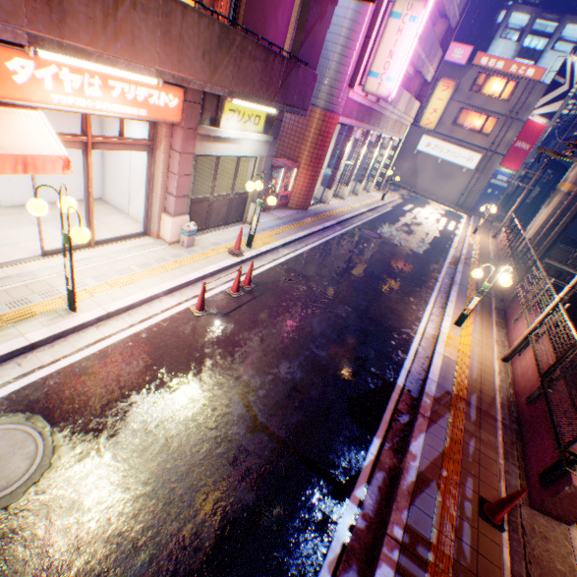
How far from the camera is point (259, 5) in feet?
28.0

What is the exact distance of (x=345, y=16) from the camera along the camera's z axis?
40.4 feet

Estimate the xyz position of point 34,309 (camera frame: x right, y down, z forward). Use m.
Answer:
(-4.82, 0.40, 5.88)

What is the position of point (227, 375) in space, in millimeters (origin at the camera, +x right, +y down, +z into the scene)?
(-1224, 1736, 6222)

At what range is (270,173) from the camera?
13.2m

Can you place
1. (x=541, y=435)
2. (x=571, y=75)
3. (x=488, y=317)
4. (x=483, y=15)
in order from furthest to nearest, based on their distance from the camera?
(x=483, y=15), (x=571, y=75), (x=488, y=317), (x=541, y=435)

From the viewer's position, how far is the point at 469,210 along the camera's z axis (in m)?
34.3

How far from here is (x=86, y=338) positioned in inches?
233

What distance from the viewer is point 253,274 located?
983 cm

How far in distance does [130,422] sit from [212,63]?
276 inches

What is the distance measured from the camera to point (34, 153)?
5.00 meters

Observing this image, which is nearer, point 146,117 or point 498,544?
point 498,544

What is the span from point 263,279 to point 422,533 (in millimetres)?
7042

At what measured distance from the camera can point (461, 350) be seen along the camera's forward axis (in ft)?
30.6

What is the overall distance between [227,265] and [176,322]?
2890mm

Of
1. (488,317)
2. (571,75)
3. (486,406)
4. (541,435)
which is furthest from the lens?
(571,75)

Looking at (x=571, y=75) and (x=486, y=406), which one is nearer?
(x=486, y=406)

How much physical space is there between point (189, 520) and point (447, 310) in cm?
1047

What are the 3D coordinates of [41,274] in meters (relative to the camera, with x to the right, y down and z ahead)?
(-5.31, -0.29, 6.69)

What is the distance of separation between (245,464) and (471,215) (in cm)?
3495

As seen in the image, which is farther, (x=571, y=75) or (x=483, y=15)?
(x=483, y=15)

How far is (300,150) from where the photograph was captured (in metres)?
14.8

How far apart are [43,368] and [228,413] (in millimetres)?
3179
